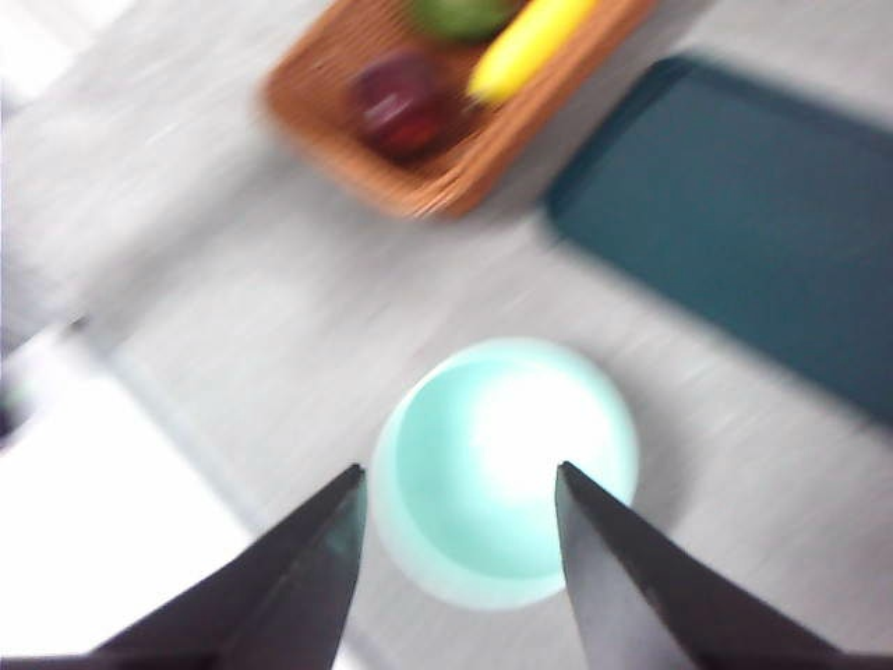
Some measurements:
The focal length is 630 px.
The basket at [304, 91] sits 0.399 metres from the gripper's fingertips.
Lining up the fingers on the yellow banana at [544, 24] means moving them 0.054 metres right and 0.109 metres up.
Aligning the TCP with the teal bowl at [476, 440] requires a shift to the right.
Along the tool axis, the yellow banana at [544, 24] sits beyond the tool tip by 0.331 metres.
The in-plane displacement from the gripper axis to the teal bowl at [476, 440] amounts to 0.010 metres right and 0.115 metres down.
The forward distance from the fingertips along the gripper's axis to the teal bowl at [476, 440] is 0.209 metres.
